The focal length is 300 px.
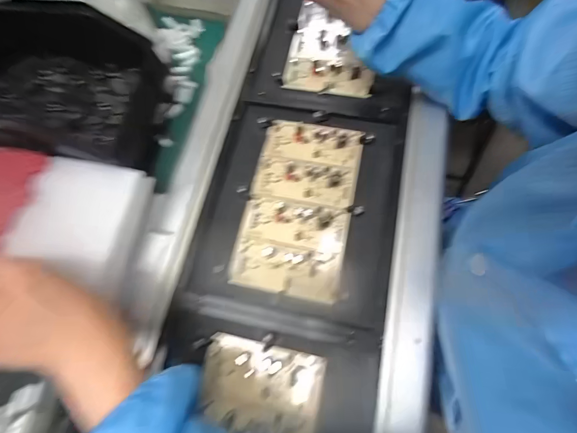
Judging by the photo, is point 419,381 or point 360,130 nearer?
point 419,381

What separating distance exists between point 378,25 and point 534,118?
0.182m

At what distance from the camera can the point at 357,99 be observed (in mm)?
414

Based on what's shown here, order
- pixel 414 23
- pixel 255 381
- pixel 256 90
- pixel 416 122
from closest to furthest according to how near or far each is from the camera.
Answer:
pixel 414 23 → pixel 255 381 → pixel 416 122 → pixel 256 90

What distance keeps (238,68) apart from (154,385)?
1.316 ft

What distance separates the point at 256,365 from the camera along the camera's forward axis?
32.6 cm

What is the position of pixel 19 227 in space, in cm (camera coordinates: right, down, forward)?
(-27.1, 1.1, 31.3)

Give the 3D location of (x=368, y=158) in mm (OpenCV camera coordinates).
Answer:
(108, -78, 391)

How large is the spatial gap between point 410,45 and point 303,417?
40.2cm

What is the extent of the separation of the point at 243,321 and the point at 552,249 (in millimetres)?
286

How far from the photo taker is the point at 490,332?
0.758 feet

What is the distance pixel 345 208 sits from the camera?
0.368 m

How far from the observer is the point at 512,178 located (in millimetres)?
253

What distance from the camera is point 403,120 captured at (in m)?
0.389

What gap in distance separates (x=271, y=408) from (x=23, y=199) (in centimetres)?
33.6

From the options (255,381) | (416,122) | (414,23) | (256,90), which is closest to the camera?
(414,23)

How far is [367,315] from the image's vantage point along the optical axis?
33.0 cm

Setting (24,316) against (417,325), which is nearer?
(24,316)

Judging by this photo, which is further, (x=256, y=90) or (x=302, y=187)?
(x=256, y=90)

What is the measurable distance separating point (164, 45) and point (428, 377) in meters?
0.544

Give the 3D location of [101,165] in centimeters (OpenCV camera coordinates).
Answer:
(-19.8, -5.4, 32.4)

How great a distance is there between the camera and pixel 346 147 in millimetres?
394

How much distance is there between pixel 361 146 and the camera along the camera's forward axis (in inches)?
15.40
